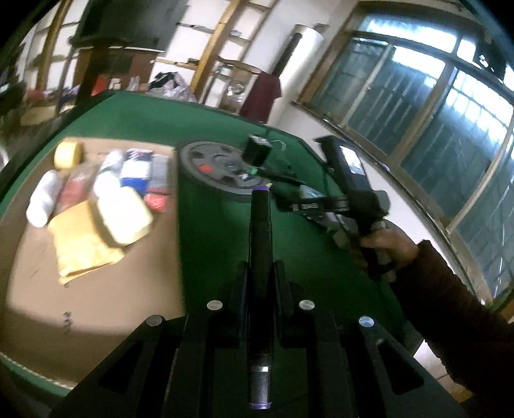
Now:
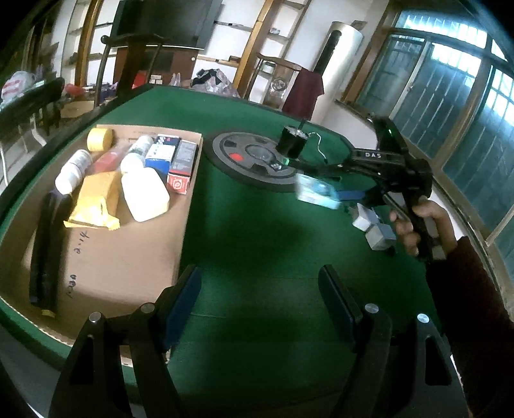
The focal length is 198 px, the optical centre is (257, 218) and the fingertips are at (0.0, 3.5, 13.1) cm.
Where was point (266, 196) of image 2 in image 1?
[237, 208]
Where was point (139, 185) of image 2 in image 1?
[120, 208]
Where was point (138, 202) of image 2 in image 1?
[120, 226]
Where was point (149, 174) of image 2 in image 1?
[128, 194]
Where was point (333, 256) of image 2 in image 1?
[303, 260]
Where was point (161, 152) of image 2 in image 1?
[136, 169]
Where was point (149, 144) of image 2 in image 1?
[122, 160]
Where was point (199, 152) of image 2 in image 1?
[172, 167]
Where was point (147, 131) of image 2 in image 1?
[118, 145]
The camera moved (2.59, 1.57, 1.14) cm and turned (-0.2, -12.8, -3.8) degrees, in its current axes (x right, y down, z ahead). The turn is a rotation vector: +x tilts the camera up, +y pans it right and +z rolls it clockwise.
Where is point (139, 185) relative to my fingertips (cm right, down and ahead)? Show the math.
Match in image 1: (120, 208)
Lens distortion: too large to triangulate
Estimated depth ≈ 18.0 cm
Right of the camera ≈ -12.4 cm
Down from the camera ≈ -3.5 cm
Offset = (right, down, depth) - fingertips = (-12.4, -3.5, 18.0) - (0.0, 3.5, 13.1) = (-12.4, -7.0, 4.9) cm
If I closed now, would that point be between the fingertips? no
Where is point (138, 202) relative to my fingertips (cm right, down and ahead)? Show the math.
Match in image 1: (120, 226)
Lens distortion: too large to triangulate
Estimated depth ≈ 17.0 cm
Right of the camera ≈ -11.8 cm
Down from the camera ≈ -1.6 cm
Offset = (right, down, depth) - fingertips = (-11.8, -1.6, 17.0) - (0.0, 3.5, 13.1) = (-11.8, -5.1, 3.9) cm
If I closed now, would that point be between the fingertips? no
